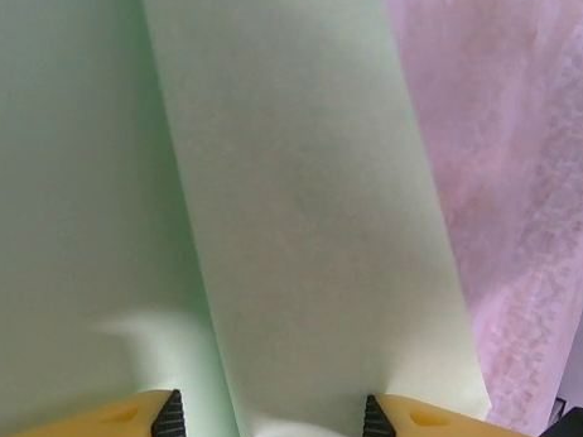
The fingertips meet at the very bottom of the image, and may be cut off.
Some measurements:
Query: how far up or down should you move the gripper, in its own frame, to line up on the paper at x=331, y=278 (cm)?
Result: Go 2.5 cm up.
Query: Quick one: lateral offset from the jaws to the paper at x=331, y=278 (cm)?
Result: It's 1.0 cm to the right.
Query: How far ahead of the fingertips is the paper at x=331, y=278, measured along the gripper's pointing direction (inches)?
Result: 0.3 in from the fingertips.
